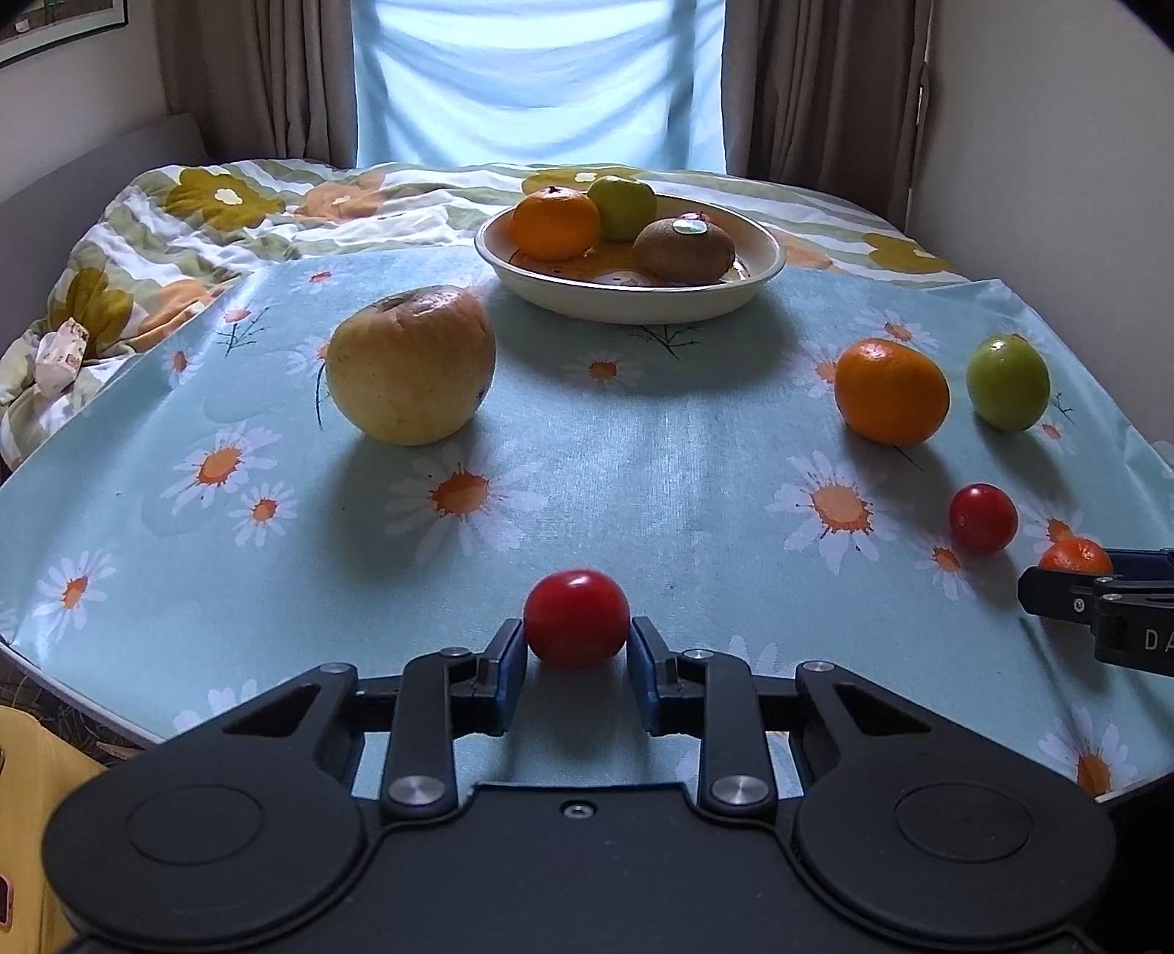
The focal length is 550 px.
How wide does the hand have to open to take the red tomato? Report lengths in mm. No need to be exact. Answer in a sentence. The width of the red tomato is 28 millimetres.
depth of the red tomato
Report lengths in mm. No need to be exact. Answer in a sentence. Along the camera's viewing axis, the red tomato is 138 millimetres out.
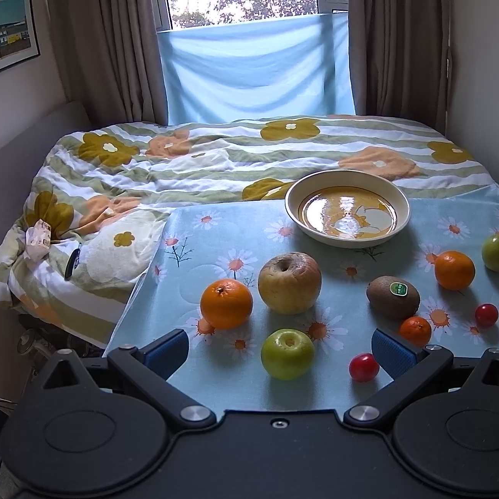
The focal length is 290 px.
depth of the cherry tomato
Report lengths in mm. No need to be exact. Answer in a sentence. Along the camera's viewing axis, the cherry tomato is 258 millimetres out.
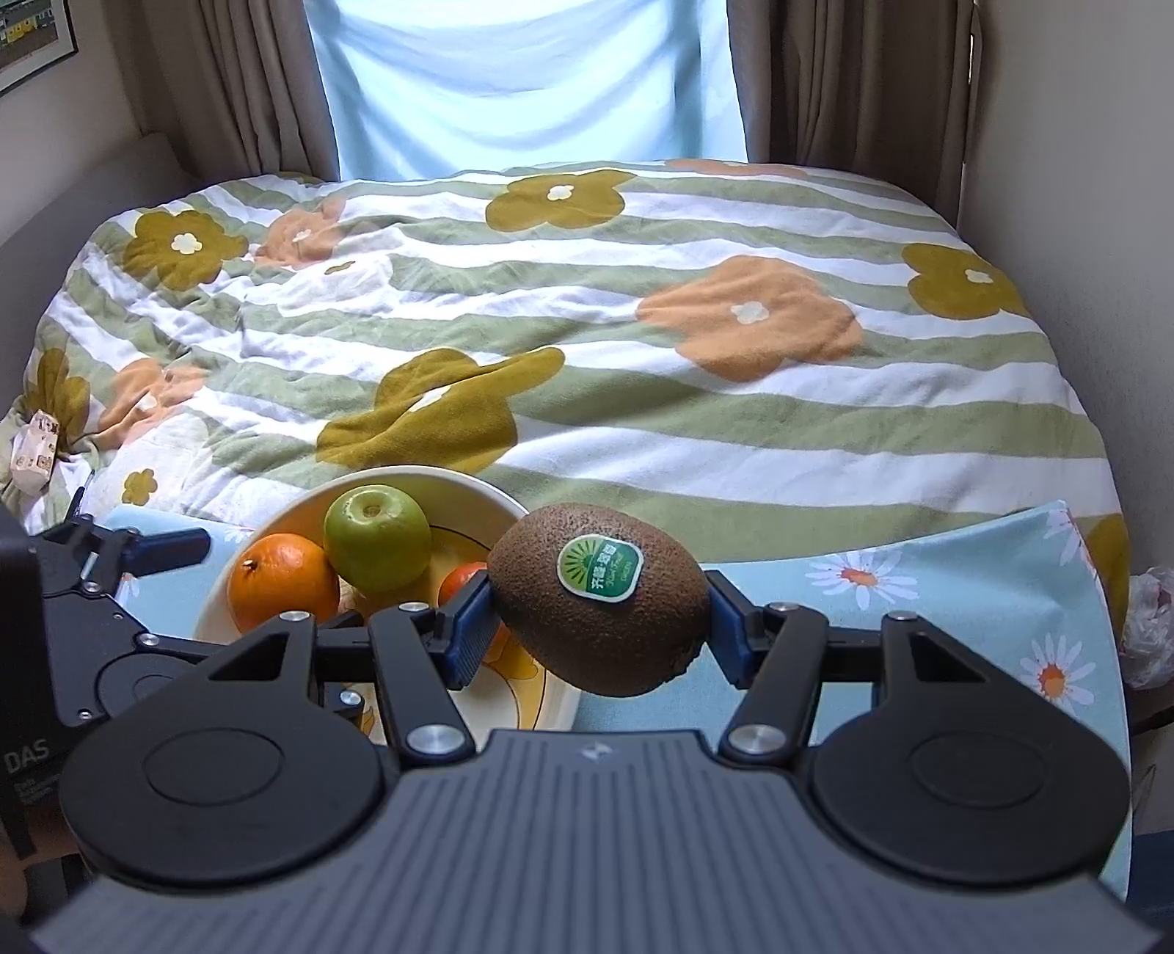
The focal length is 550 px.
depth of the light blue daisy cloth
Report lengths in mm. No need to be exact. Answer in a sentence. Along the camera's viewing axis, the light blue daisy cloth is 240 millimetres out.
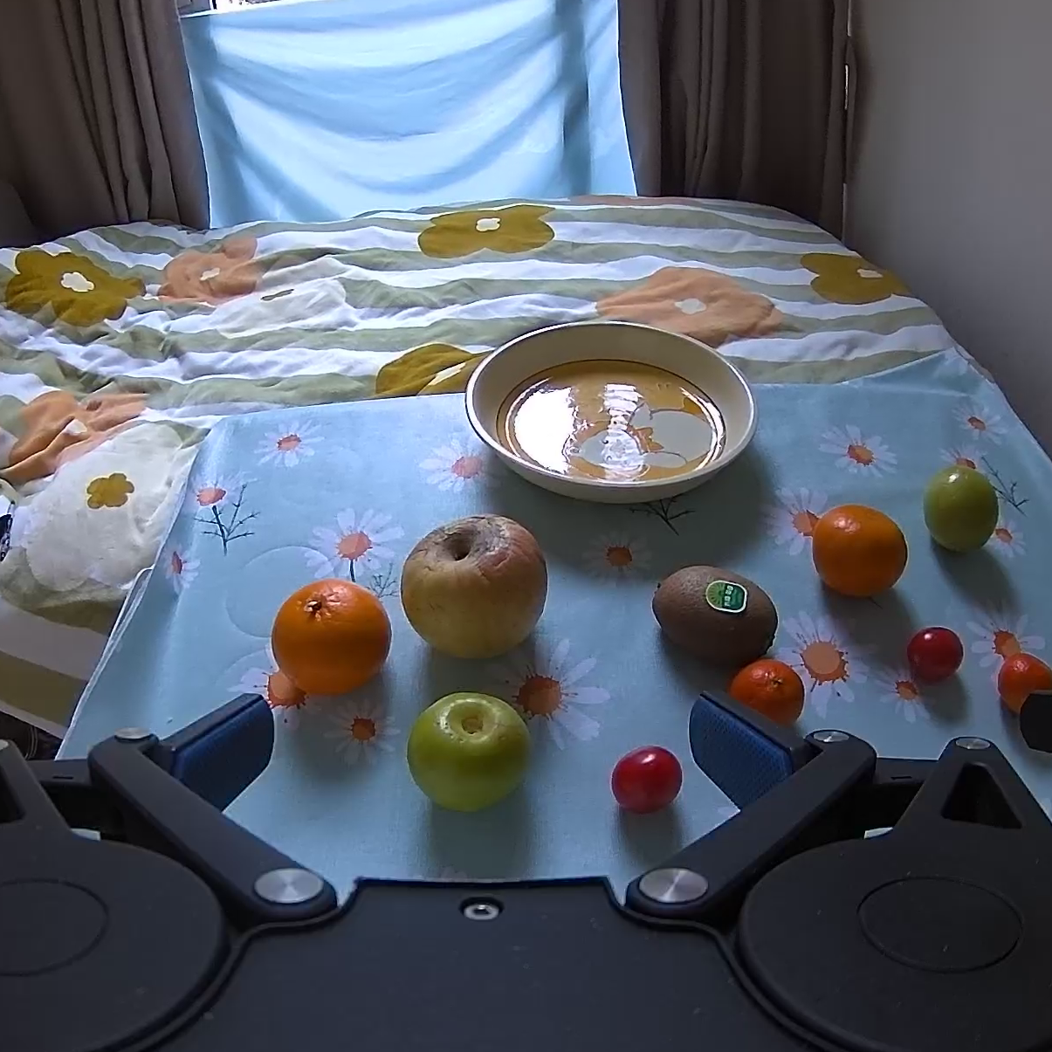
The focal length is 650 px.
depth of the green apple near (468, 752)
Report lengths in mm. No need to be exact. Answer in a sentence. Along the camera's viewing axis, the green apple near (468, 752) is 253 millimetres out.
